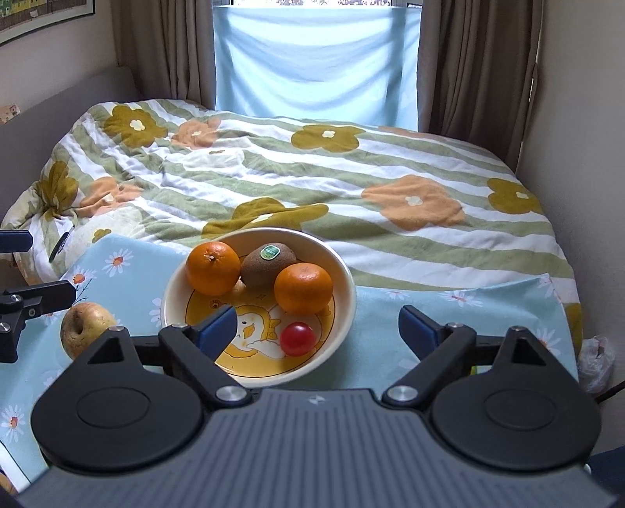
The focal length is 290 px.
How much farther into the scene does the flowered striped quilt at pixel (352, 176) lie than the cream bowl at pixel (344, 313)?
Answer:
That's about 0.596 metres.
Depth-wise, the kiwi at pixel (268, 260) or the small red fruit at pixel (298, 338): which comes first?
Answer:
The small red fruit is nearer.
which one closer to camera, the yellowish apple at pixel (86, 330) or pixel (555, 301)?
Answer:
The yellowish apple at pixel (86, 330) is nearer the lens.
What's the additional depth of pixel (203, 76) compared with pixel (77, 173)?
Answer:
Pixel (203, 76) is 0.549 metres farther back.
